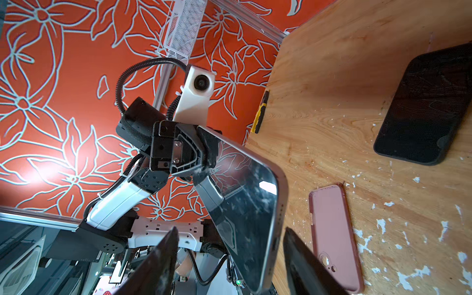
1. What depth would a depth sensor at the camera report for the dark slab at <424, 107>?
228 mm
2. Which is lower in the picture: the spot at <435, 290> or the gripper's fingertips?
the spot at <435, 290>
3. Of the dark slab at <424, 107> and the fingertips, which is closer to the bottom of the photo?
the fingertips
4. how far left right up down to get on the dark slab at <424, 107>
270 mm to the right, then 25 mm up
